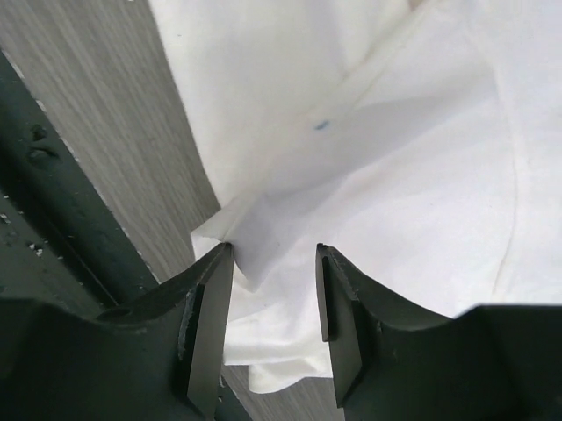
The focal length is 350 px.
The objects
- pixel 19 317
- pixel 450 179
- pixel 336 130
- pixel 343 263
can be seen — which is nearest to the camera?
pixel 19 317

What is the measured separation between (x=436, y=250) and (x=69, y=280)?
0.24m

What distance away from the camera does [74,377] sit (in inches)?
1.67

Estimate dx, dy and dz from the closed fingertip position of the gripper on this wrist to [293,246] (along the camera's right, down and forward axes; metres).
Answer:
(0.010, 0.003, 0.056)

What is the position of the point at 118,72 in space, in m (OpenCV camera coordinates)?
(-0.073, -0.061, 0.151)

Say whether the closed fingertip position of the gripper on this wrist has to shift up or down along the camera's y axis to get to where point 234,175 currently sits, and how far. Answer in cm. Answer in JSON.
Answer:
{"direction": "up", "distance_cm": 3.6}

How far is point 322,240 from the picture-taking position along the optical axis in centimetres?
21.1

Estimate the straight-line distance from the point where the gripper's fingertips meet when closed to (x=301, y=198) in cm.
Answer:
4.9

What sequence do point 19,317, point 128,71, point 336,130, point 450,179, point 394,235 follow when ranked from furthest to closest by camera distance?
point 394,235
point 450,179
point 336,130
point 128,71
point 19,317

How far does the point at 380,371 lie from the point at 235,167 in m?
0.13

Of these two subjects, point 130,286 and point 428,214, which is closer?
point 428,214

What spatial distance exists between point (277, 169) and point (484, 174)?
4.58 inches

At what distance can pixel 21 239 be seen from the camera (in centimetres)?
19.1

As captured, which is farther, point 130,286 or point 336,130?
point 130,286

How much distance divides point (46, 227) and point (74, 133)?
6.8 cm

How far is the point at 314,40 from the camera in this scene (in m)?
0.15

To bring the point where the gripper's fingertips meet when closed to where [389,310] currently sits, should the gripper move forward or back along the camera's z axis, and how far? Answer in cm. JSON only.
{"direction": "back", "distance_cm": 7.3}

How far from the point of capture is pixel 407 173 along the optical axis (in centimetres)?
19.5

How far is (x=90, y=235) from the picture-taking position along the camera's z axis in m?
0.21

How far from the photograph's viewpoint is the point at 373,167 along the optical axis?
190mm

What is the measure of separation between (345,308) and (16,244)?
19.4 centimetres

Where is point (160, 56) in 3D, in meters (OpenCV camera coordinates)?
(-0.054, -0.068, 0.150)

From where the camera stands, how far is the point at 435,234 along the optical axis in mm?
223

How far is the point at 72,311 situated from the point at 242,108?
0.18m

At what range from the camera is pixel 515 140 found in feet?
0.62

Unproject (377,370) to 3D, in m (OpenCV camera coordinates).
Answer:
(0.018, 0.030, 0.065)
